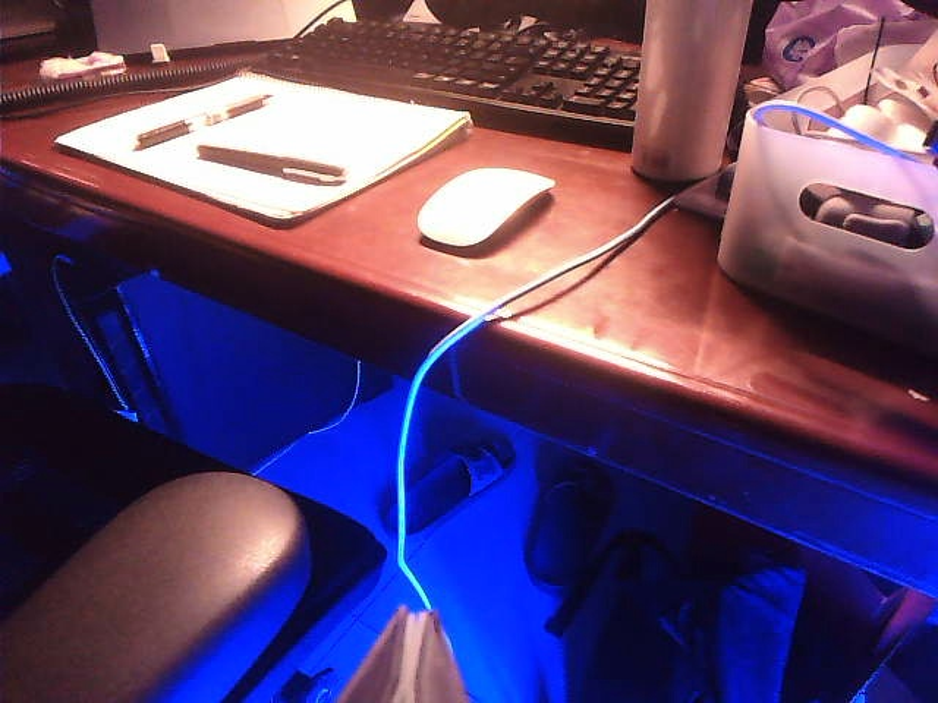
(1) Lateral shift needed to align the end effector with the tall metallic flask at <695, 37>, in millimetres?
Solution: 141mm to the right
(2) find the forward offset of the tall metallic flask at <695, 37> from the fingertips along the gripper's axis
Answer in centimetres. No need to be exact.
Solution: 41cm
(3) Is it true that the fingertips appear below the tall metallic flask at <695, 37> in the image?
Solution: yes
